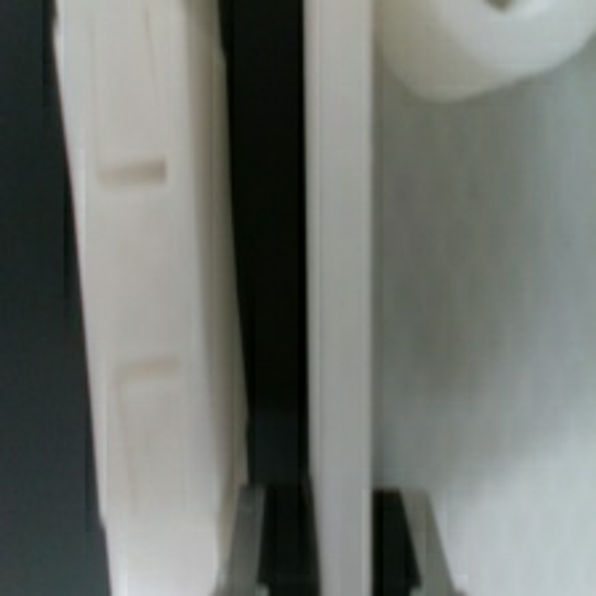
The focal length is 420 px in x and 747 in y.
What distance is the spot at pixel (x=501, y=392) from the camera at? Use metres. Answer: roughly 0.080 m
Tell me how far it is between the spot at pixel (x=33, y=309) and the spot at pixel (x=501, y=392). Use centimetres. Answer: roughly 10.6 cm
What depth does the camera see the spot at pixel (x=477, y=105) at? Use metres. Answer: roughly 0.076 m
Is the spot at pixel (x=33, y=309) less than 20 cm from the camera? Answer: yes
